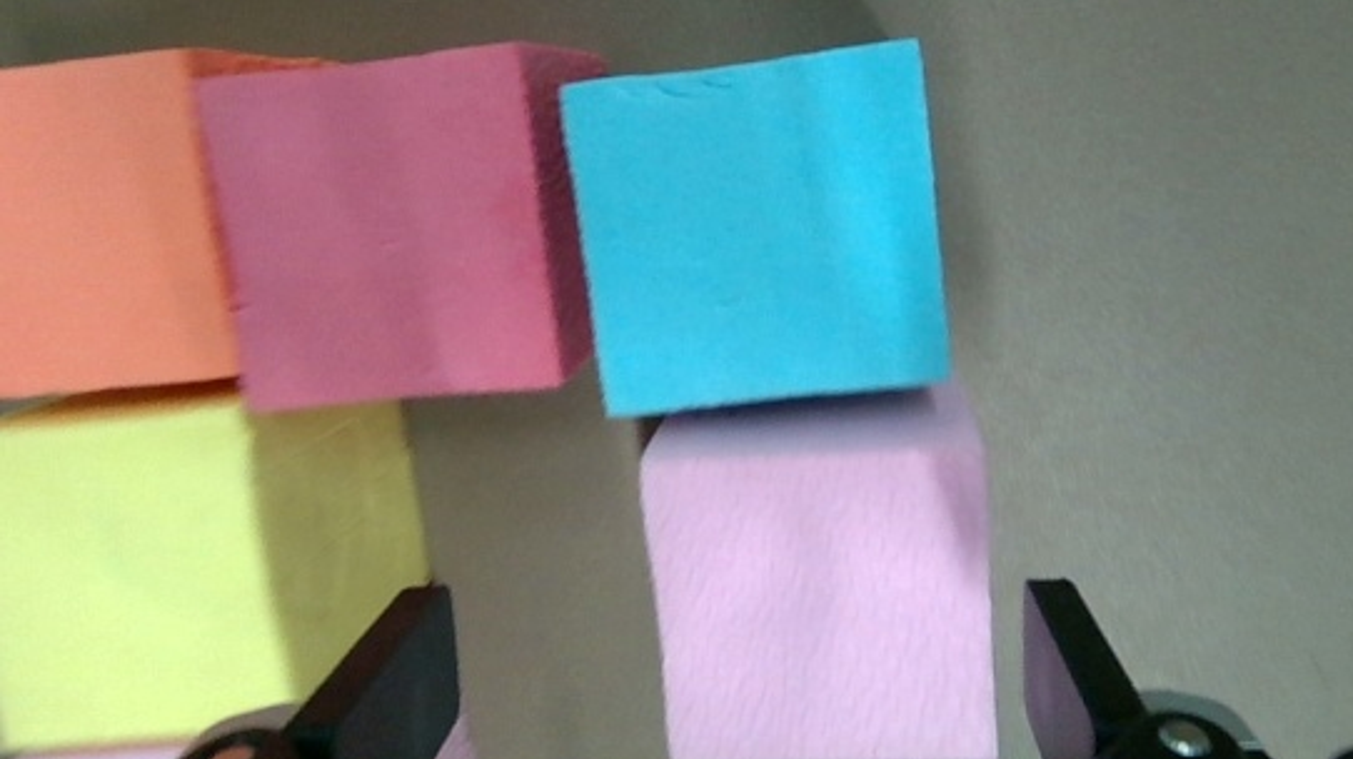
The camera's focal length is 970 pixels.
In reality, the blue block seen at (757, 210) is 6 centimetres wide.
